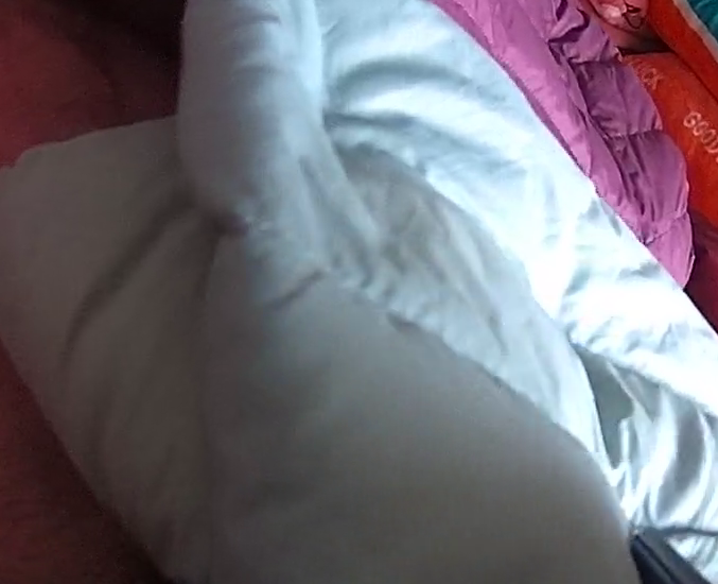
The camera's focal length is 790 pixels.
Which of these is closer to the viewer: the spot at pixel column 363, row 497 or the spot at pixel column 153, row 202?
The spot at pixel column 363, row 497.
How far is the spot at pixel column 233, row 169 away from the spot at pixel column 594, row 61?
39.4cm.
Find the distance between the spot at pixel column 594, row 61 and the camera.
44.2cm.
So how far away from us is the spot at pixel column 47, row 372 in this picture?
10.4cm.
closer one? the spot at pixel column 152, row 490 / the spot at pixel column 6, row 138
The spot at pixel column 152, row 490.
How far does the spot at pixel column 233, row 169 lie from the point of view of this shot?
9.9cm.
